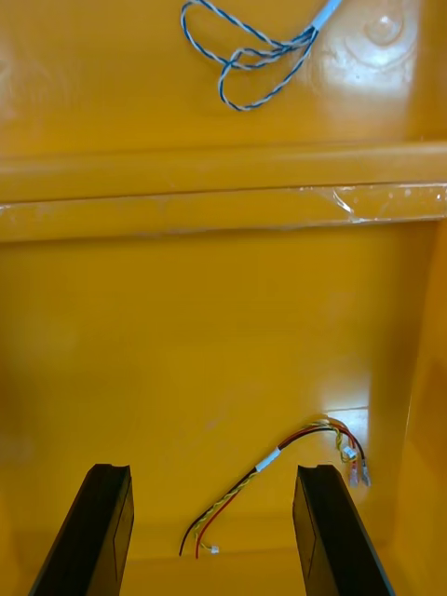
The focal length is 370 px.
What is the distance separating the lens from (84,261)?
21.6 centimetres

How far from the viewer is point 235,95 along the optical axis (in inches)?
7.56

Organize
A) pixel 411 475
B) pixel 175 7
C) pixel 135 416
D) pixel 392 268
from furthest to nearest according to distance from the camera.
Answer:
pixel 411 475
pixel 135 416
pixel 392 268
pixel 175 7

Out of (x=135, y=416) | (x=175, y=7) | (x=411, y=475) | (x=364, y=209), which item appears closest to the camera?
(x=364, y=209)

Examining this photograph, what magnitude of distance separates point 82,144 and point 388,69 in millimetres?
167

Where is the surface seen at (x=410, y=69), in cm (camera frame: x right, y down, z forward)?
(10.3, -12.1, 19.3)

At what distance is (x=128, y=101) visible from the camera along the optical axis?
19.0 centimetres

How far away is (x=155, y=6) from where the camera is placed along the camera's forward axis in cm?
17.7

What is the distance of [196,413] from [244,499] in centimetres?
8.7

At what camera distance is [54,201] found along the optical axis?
0.472 ft

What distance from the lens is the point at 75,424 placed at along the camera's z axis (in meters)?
0.251

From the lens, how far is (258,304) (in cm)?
23.0

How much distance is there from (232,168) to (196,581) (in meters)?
0.307

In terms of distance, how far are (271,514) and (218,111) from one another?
0.948ft

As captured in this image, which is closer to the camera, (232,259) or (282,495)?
(232,259)

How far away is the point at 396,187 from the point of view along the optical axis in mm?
150

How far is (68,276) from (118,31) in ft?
0.430

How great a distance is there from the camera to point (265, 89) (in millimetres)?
192

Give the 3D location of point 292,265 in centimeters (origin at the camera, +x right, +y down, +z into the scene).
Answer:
(4.7, -1.9, 22.3)

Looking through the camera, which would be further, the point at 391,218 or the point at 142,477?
the point at 142,477

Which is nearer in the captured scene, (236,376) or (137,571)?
(236,376)

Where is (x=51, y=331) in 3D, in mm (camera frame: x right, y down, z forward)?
(-102, 21, 229)

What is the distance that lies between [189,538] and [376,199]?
0.934 ft
